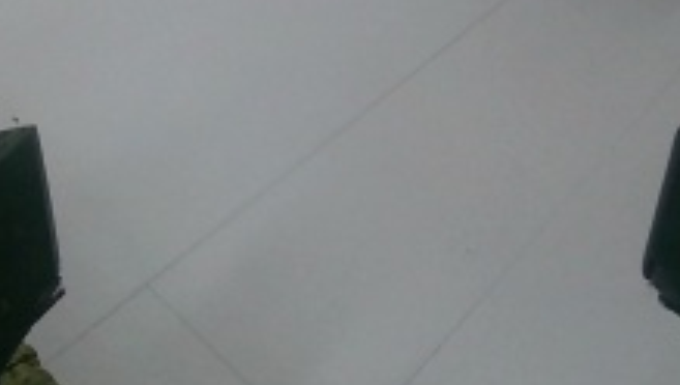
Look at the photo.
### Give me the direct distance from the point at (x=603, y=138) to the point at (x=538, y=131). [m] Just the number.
0.032

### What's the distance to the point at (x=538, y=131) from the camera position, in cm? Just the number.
31.5

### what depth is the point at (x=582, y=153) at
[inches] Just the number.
12.3

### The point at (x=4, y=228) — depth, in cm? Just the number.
7.7

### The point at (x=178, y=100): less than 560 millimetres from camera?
yes

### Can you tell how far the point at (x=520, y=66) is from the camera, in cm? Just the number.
34.0

